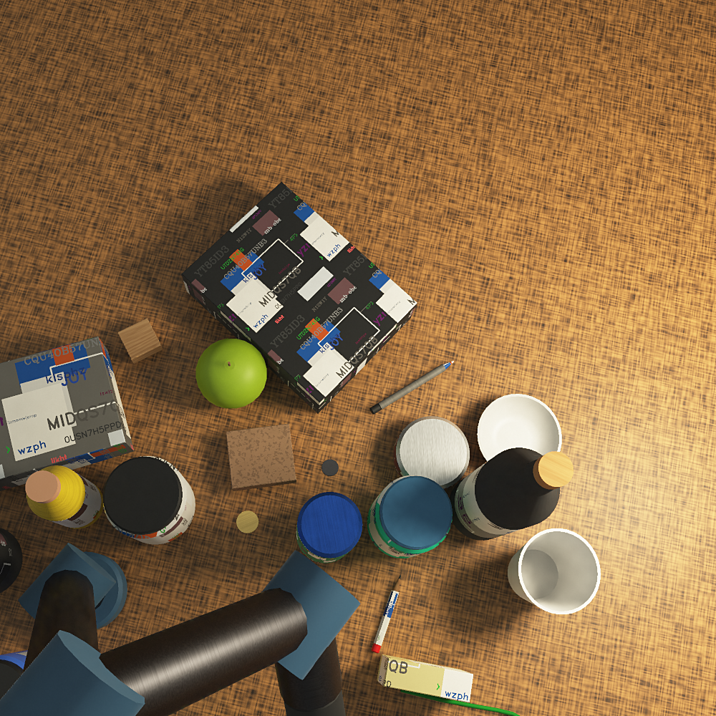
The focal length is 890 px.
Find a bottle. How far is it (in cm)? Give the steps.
Location: (64, 497)
Edge pixels: (54, 522), (73, 471)
Size in pixels = √((73 − 54)² + (522 − 471)²) = 54 px
Real size ≈ 5.3 cm
Depth = focal length × real size ÷ size in pixels = 890 × 5.3 ÷ 54 = 87.4 cm
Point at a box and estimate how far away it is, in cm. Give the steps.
Location: (298, 296)
Edge pixels: (230, 230), (369, 360)
Size in pixels = √((369 − 230)² + (360 − 230)²) = 190 px
Real size ≈ 22.2 cm
Depth = focal length × real size ÷ size in pixels = 890 × 22.2 ÷ 190 = 104.0 cm
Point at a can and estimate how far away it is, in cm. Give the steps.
Location: (432, 451)
Edge pixels: (397, 440), (468, 461)
Size in pixels = √((468 − 397)² + (461 − 440)²) = 74 px
Real size ≈ 8.5 cm
Depth = focal length × real size ÷ size in pixels = 890 × 8.5 ÷ 74 = 102.2 cm
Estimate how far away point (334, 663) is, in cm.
66.4
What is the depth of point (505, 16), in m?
1.213
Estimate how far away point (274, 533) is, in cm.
100.4
